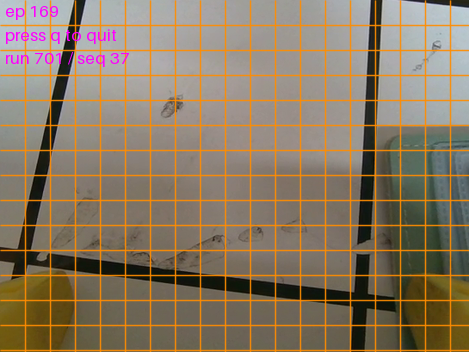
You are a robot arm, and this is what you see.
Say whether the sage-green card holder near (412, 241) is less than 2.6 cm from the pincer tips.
Nope.
